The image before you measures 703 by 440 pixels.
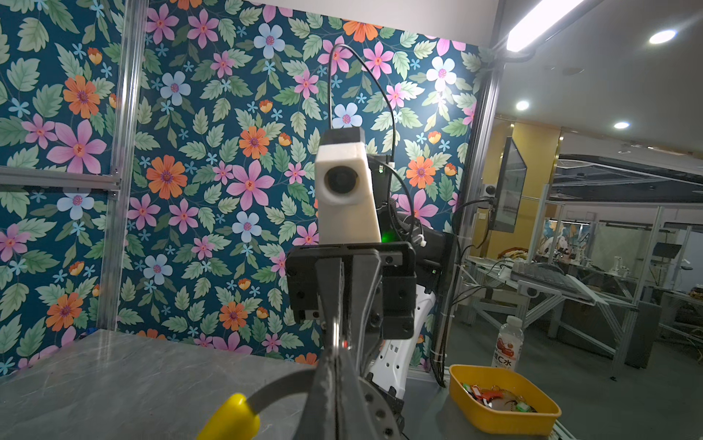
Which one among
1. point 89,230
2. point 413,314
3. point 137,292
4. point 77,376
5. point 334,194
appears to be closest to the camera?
point 334,194

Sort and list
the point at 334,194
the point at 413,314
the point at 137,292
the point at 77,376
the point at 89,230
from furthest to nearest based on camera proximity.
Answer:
the point at 137,292 → the point at 89,230 → the point at 77,376 → the point at 413,314 → the point at 334,194

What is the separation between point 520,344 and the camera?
0.769 metres

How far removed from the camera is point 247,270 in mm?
764

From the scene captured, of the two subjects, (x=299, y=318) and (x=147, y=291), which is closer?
(x=299, y=318)

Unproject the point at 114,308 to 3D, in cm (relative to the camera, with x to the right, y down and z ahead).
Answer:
(-68.3, 24.6, 75.4)

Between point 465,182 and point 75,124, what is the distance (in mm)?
1029

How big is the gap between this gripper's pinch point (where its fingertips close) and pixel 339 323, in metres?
0.051

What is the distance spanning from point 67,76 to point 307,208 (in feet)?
2.022

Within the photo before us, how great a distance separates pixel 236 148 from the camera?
2.396 ft

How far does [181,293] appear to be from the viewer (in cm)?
76.4

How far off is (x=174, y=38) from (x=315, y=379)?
94.8 centimetres

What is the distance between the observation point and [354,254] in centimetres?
18.6

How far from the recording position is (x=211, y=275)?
76.2 centimetres

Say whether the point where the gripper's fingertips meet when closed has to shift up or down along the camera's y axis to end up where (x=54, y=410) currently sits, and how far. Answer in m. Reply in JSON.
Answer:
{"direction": "down", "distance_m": 0.280}

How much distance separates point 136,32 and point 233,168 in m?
0.433

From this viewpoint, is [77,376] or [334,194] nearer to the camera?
[334,194]

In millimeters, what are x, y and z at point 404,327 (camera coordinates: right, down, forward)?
(54, 78, 197)

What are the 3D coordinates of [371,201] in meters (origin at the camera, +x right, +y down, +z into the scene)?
(0.026, -0.015, 0.187)

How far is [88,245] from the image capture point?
671 mm

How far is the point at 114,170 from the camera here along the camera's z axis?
0.700 m

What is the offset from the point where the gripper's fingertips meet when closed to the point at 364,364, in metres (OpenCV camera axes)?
(0.016, 0.025, 0.046)

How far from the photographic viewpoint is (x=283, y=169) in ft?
2.420

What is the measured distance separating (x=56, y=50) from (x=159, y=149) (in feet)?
0.854

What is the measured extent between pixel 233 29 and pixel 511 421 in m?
1.190

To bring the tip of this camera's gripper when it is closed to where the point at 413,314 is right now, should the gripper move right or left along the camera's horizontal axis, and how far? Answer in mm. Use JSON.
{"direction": "right", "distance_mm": 62}

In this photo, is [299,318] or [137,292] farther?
[137,292]
